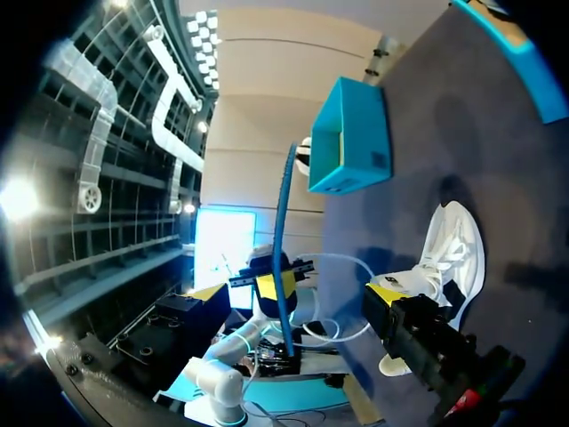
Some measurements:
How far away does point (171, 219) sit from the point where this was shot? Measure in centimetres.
It's 567.0 centimetres away.

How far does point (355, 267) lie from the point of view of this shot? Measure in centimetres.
Its depth is about 60.3 centimetres.

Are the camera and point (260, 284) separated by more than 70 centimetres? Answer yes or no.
no

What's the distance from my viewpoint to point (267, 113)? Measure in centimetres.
Point (267, 113) sits about 200.0 centimetres away.

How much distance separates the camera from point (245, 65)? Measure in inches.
58.3 inches or so.

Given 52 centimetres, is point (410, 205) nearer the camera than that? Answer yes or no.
yes

